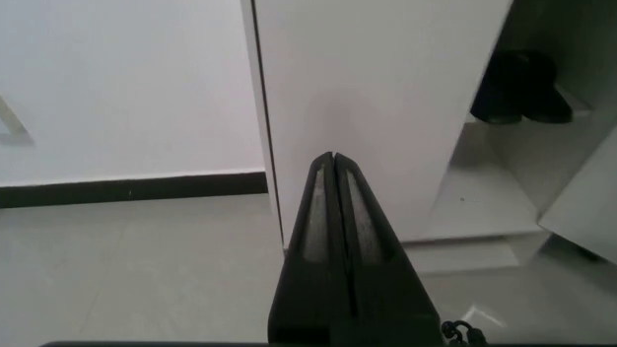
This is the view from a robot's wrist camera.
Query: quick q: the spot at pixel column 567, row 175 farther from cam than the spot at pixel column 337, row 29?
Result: yes
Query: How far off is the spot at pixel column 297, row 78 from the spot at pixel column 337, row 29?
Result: 0.061 metres
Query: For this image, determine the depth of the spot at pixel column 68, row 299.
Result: 0.641 metres
